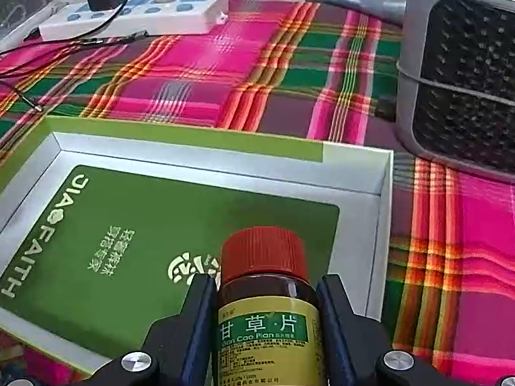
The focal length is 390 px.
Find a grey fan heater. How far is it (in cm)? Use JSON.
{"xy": [501, 48], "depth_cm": 16.4}
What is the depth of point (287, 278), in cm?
10.6
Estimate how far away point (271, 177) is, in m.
0.23
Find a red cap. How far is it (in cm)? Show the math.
Position in the image: (259, 248)
Edge pixels: (220, 254), (304, 253)
Apparent span = √((304 - 220)² + (254 - 253)²) = 84 px
Actual span ≈ 2.5 cm
Distance = focal length · actual span / apparent span = 390 · 2.5 / 84 = 11.6 cm
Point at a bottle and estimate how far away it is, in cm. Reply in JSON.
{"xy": [269, 360], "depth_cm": 8.8}
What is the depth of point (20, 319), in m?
0.18
